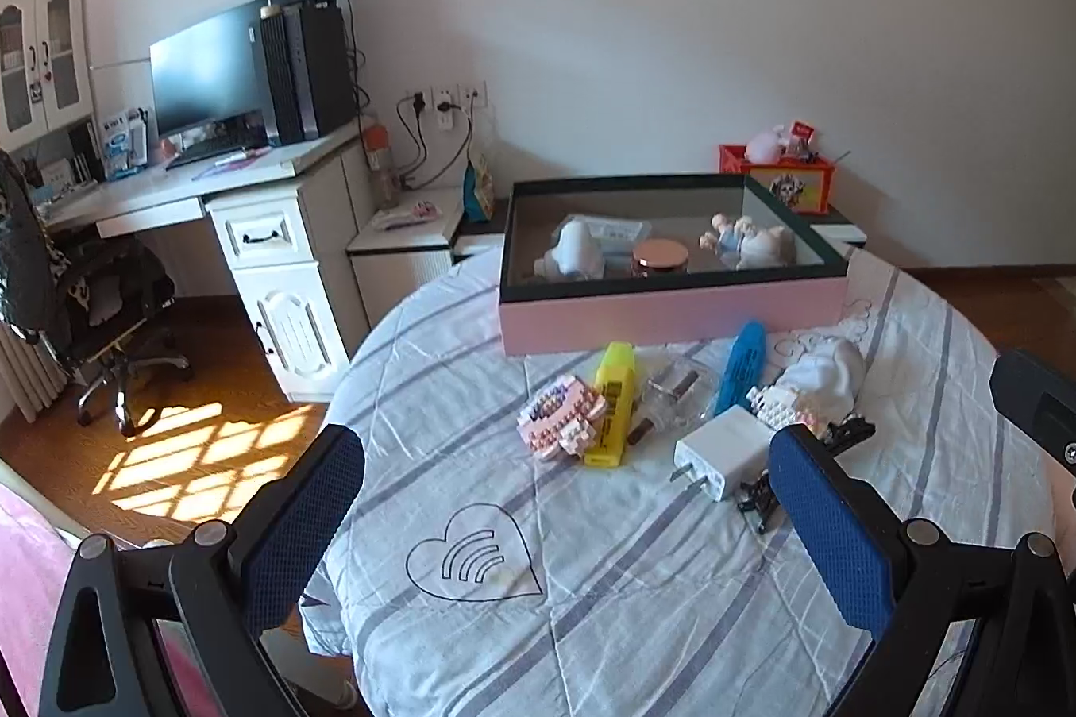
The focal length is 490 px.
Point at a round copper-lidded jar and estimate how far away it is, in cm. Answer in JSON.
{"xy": [658, 256], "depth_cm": 37.2}
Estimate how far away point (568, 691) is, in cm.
15.2
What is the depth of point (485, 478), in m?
0.262
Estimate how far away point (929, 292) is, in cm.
39.8
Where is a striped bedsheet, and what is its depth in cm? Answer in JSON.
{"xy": [543, 630], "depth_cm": 18.0}
